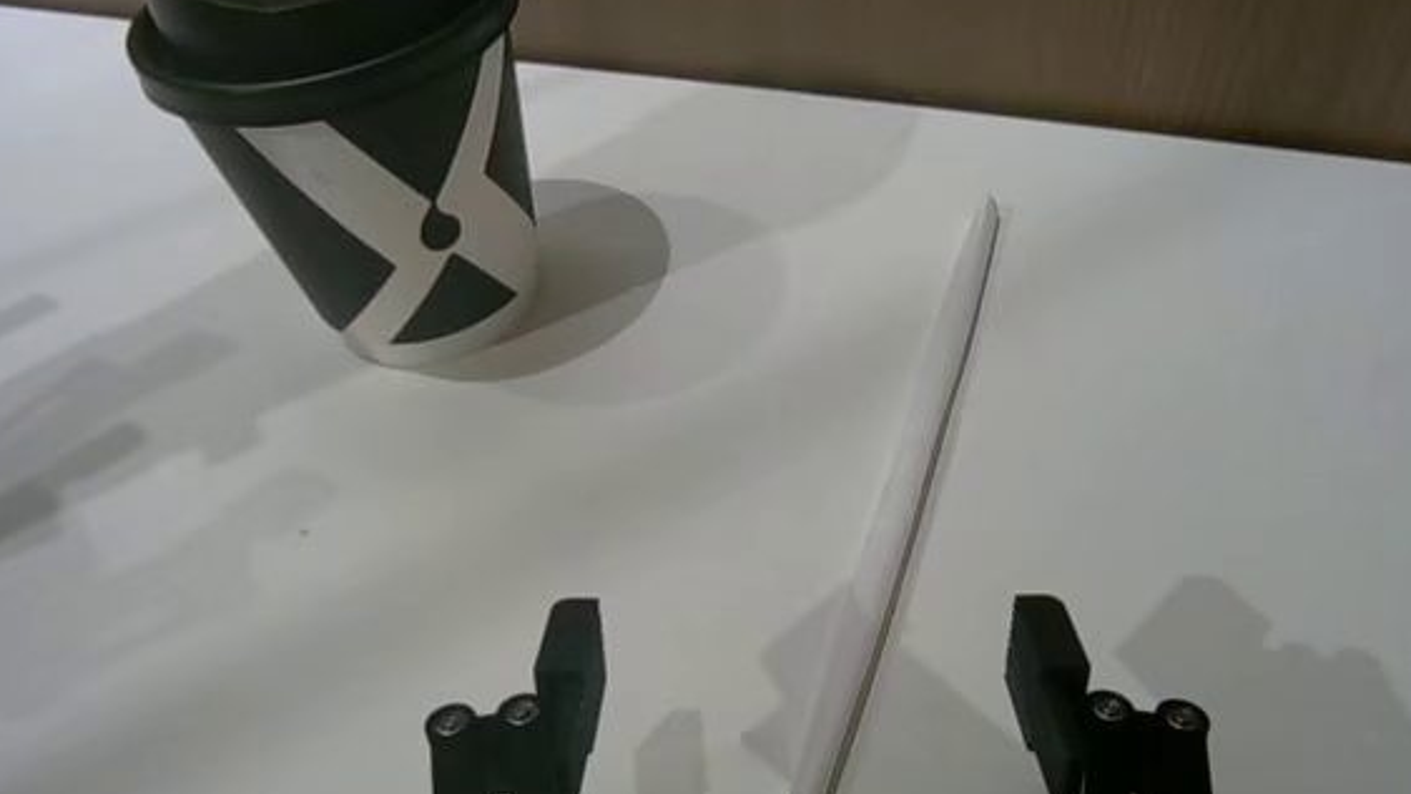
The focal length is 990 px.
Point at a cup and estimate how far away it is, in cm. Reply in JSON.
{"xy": [325, 21], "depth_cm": 20.4}
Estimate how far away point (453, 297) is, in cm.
26.3
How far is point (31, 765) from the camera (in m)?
0.208
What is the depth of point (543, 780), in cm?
14.1
